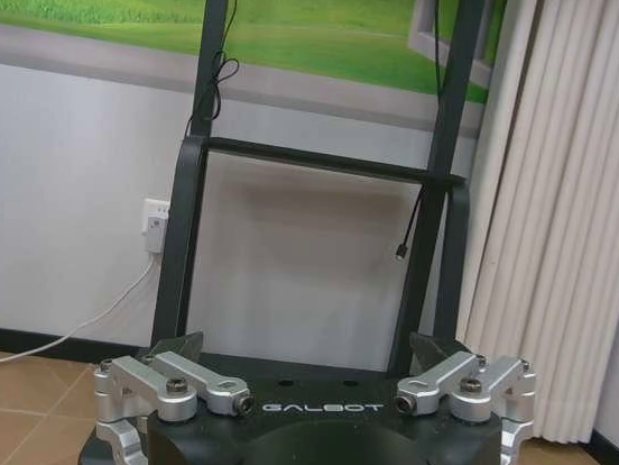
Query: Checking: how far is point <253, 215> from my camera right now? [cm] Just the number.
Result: 105.4
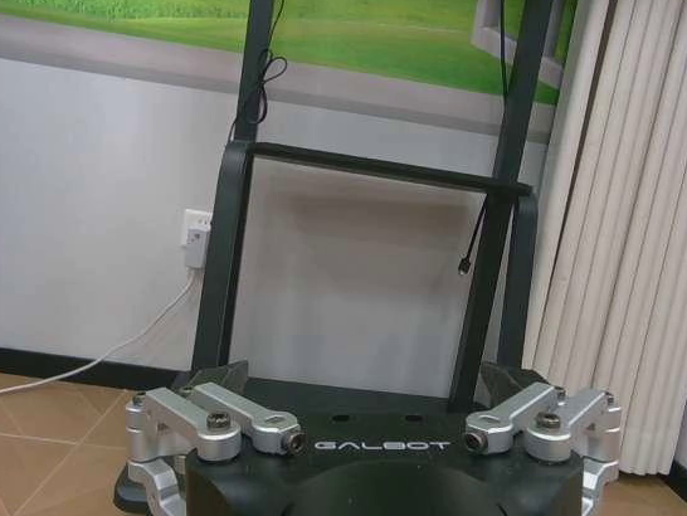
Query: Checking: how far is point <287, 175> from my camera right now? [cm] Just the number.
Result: 106.5
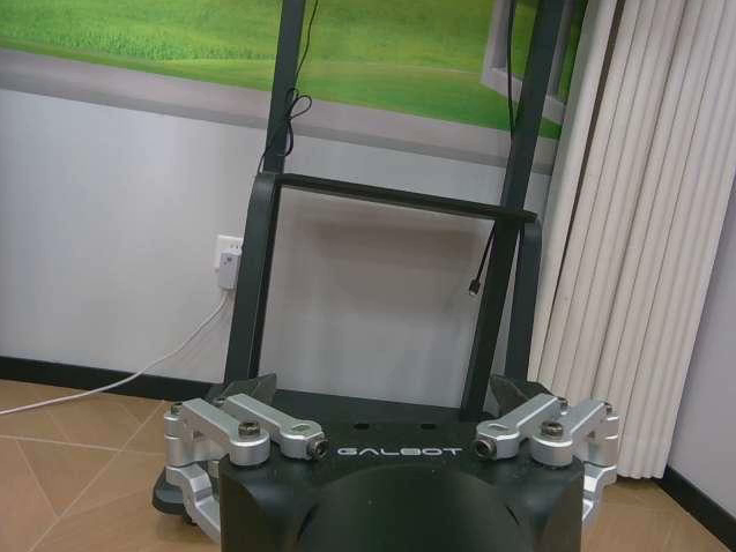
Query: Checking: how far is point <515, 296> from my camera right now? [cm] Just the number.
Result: 87.5
